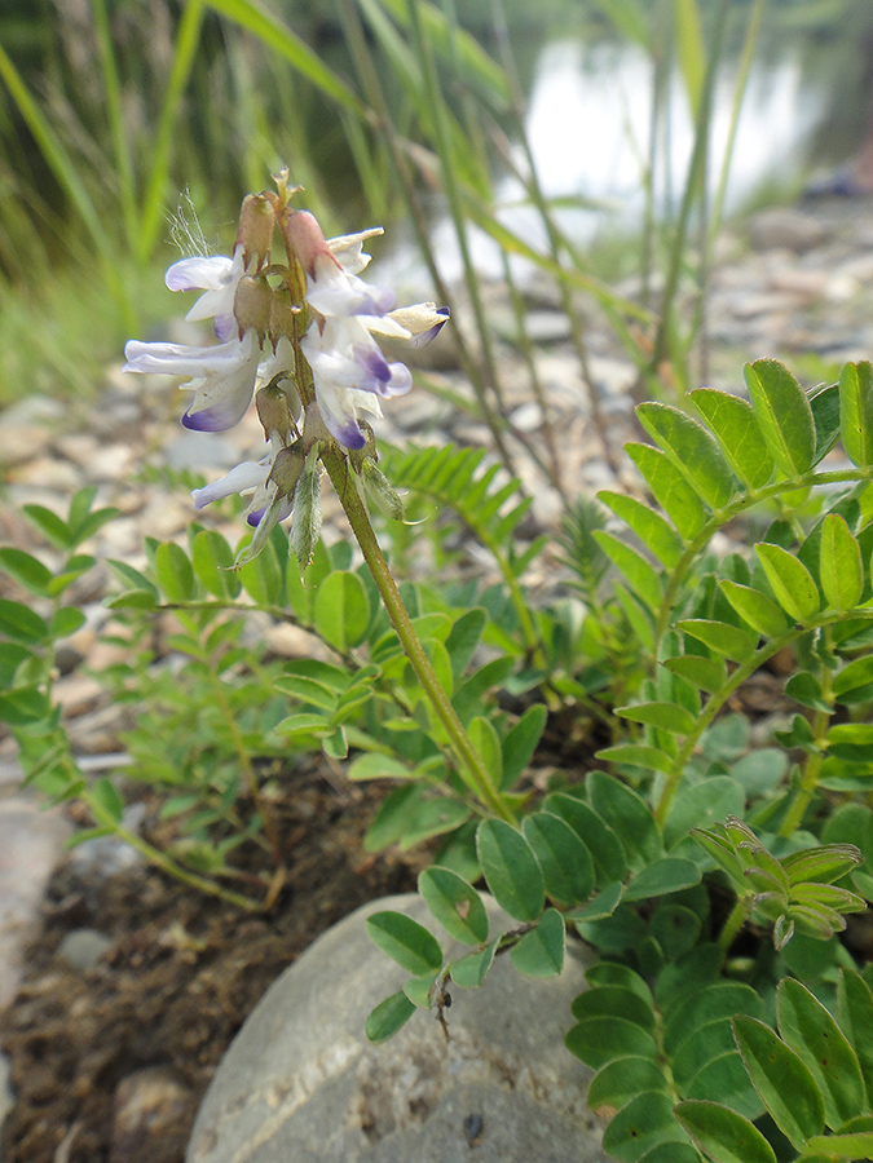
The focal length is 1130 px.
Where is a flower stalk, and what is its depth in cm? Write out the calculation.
Position in the image: (411, 639)
Endpoints: (323, 450), (510, 822)
Size in pixels = sqrt((510 - 323)^2 + (822 - 450)^2) = 416 px
Real size ≈ 5.1 cm
Depth = focal length * real size / size in pixels = 1130 * 5.1 / 416 = 13.9 cm
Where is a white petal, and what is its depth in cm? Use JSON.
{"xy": [233, 482], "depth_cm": 13.3}
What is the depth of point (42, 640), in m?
0.189
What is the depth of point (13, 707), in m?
0.183
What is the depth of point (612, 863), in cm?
15.9
